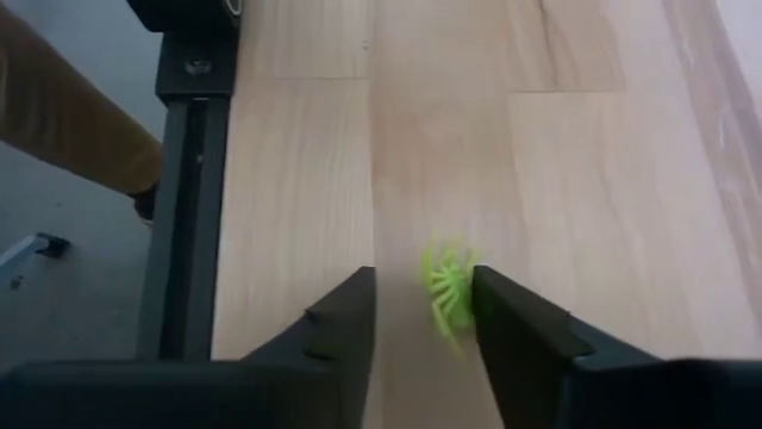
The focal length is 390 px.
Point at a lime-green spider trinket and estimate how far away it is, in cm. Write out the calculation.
Position in the image: (449, 292)
Opposite edges: (448, 244), (448, 341)
Size in the image = 341 − 244 = 97 px
Actual size ≈ 2.9 cm
Depth = focal length × actual size / size in the image = 390 × 2.9 / 97 = 11.7 cm
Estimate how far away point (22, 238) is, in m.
0.838
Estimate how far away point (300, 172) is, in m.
0.125
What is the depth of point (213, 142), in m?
0.124
